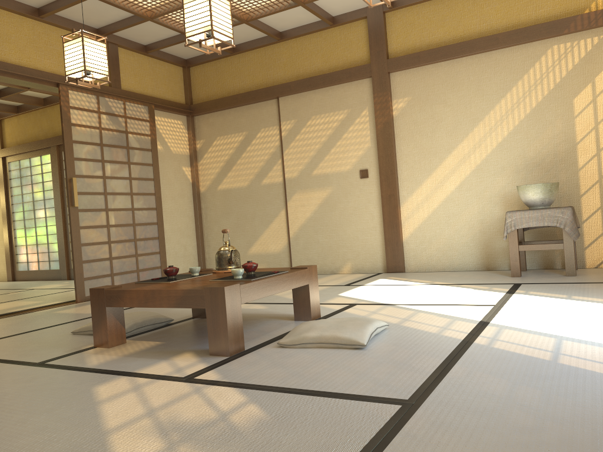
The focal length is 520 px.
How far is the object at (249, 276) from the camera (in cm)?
313.1
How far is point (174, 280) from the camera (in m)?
3.373
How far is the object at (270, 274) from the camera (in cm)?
311.0
